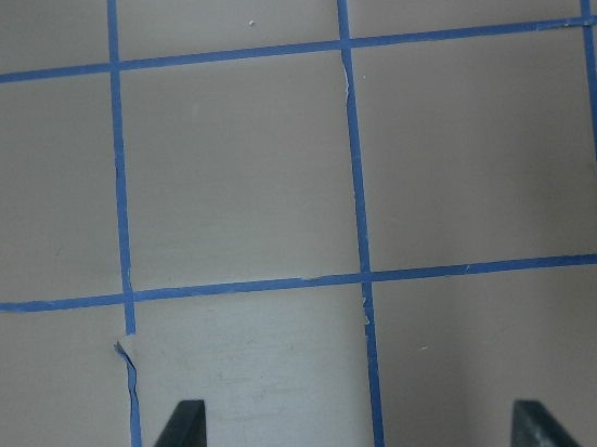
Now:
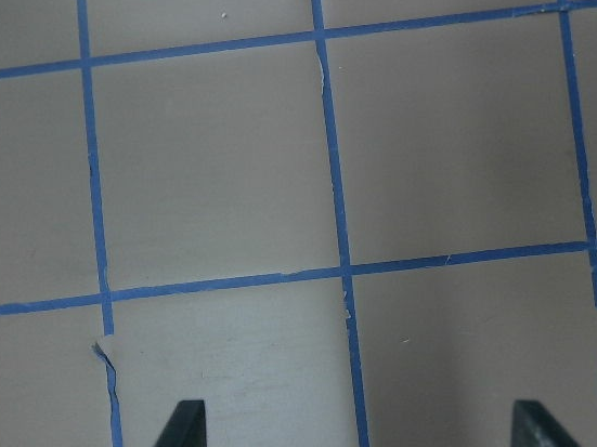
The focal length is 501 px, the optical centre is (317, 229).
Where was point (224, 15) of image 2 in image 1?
[252, 23]
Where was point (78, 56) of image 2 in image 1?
[107, 60]
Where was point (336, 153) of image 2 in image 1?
[359, 160]
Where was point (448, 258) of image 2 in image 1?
[467, 267]
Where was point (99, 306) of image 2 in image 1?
[121, 306]
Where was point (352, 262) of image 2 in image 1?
[372, 269]
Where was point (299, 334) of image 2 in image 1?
[318, 339]
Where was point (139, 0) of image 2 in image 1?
[168, 6]
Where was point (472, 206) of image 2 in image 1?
[493, 216]
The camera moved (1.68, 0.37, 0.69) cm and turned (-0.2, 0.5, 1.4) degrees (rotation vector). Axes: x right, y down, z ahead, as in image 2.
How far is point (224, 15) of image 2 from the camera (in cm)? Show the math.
Match in image 1: (252, 23)
Lens distortion: small
With the camera's turn undone = (252, 23) rotated by (0.2, -0.5, -1.4) degrees = (242, 22)
Disparity in x = 242 − 224 = 18 px
Pixels from centre = 242 − 317 = -75 px
Depth = (focal length × move right − pixels from centre × move ahead) ÷ disparity = (501 × 1.68 − (-75) × 0.69) ÷ 18 = (841.68 − (-51.75)) ÷ 18 = 893.43 ÷ 18 = 49.6 cm
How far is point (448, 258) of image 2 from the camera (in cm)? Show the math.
Match in image 1: (467, 267)
Lens distortion: small
With the camera's turn undone = (467, 267) rotated by (0.2, -0.5, -1.4) degrees = (463, 262)
Disparity in x = 463 − 448 = 15 px
Pixels from centre = 463 − 317 = 146 px
Depth = (focal length × move right − pixels from centre × move ahead) ÷ disparity = (501 × 1.68 − 146 × 0.69) ÷ 15 = (841.68 − 100.74) ÷ 15 = 740.94 ÷ 15 = 49.4 cm
